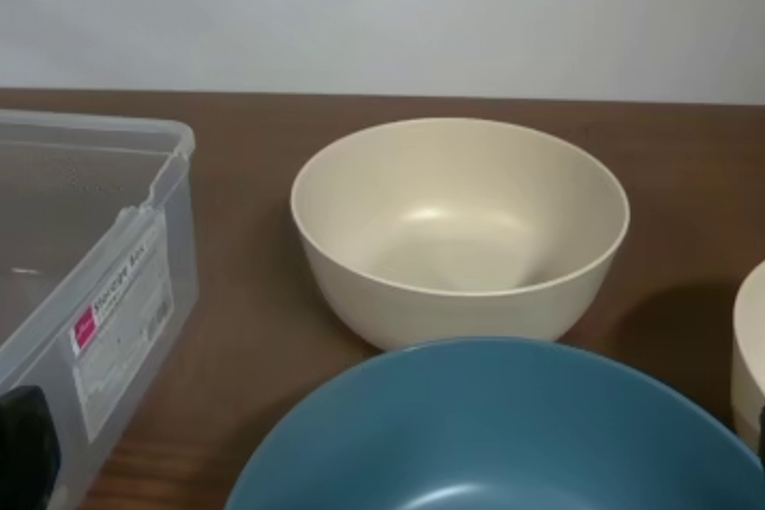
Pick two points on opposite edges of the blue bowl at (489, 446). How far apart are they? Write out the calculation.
True span ≈ 15.2 cm
Opposite edges: (260, 447), (744, 447)
Span in the image = 744 - 260 = 484 px
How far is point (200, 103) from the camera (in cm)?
62.3
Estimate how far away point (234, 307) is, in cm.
38.0
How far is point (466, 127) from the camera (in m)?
0.425
